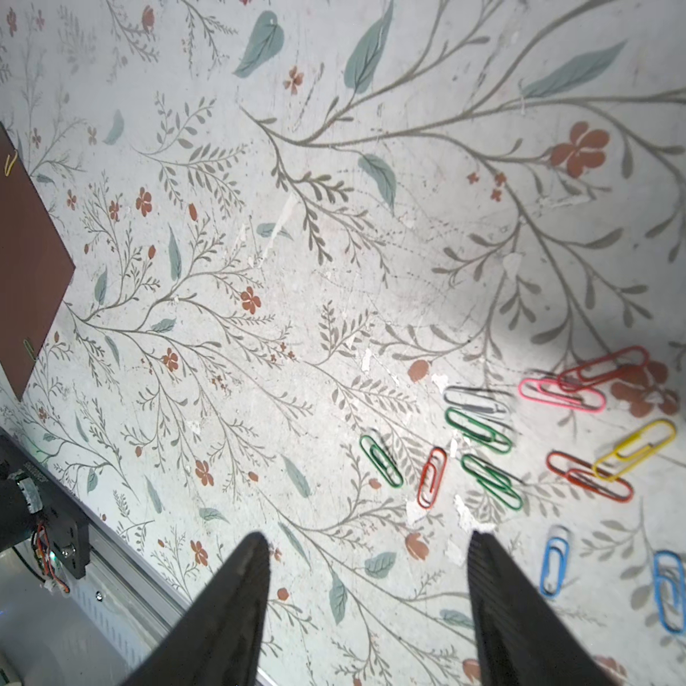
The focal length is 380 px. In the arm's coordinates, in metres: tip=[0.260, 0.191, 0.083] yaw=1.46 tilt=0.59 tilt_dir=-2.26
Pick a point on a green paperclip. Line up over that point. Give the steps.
Green paperclip: at (490, 439)
Where the gripper would land: (464, 442)
Gap right in the image ≈ 0.011 m
Gap up in the image ≈ 0.004 m
Image right, in the arm's axes = (cos(yaw), sin(yaw)) = (cos(1.46), sin(1.46)) = (0.111, 0.994)
Image up, in the arm's axes = (-sin(yaw), cos(yaw)) = (-0.994, 0.111)
Move = gap right × image right + gap up × image up = 0.011 × (0.111, 0.994) + 0.004 × (-0.994, 0.111) = (-0.003, 0.011) m
New position = tip + move = (0.260, 0.191) + (-0.003, 0.011) = (0.257, 0.202) m
Distance to move = √((-0.003)² + 0.011²) = 0.011 m
Lined up to begin with (within 0.02 m)? 0.011 < 0.02, so yes
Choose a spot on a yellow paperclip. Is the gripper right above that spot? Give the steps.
Yellow paperclip: at (650, 449)
Where the gripper would land: (464, 442)
Gap right in the image ≈ 0.062 m
Gap up in the image ≈ 0.012 m
Image right, in the arm's axes = (cos(yaw), sin(yaw)) = (cos(1.46), sin(1.46)) = (0.111, 0.994)
Image up, in the arm's axes = (-sin(yaw), cos(yaw)) = (-0.994, 0.111)
Move = gap right × image right + gap up × image up = 0.062 × (0.111, 0.994) + 0.012 × (-0.994, 0.111) = (-0.005, 0.063) m
New position = tip + move = (0.260, 0.191) + (-0.005, 0.063) = (0.255, 0.254) m
Distance to move = √((-0.005)² + 0.063²) = 0.063 m
Lined up (within 0.02 m)? 0.063 ≥ 0.02, so no
